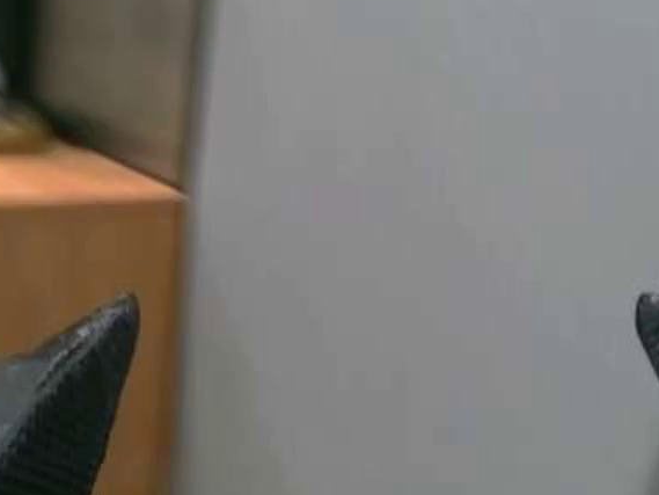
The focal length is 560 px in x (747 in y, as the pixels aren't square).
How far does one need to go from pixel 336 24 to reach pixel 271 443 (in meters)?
0.353

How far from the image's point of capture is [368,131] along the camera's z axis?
0.548 meters

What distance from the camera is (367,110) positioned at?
0.547 metres

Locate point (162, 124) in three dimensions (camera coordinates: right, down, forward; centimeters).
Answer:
(-21.0, -11.5, 72.0)

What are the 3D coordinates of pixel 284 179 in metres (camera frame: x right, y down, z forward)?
(-0.049, -0.055, 0.614)

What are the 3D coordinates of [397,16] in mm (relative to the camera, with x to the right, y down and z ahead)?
(61, -156, 522)

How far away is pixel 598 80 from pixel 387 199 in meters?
0.195

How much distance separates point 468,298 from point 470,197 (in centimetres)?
6.7

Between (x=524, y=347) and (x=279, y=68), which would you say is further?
(x=279, y=68)

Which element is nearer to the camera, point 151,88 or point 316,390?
point 316,390

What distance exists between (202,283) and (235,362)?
0.086 metres

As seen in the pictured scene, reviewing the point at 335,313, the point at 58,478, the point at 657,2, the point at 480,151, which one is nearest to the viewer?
the point at 58,478

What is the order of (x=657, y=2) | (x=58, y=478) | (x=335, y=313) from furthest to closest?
(x=335, y=313) → (x=657, y=2) → (x=58, y=478)

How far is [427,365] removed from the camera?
1.729 ft

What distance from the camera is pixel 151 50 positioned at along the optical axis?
0.723 m

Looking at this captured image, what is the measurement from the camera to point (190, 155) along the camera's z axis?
697 mm

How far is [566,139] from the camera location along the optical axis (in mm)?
443

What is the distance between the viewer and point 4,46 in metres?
0.855

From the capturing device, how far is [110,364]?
10.4 cm

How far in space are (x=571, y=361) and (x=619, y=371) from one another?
3.6 centimetres

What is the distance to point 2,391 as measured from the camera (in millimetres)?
86

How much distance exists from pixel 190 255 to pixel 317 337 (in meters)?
0.205

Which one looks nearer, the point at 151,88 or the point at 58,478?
the point at 58,478
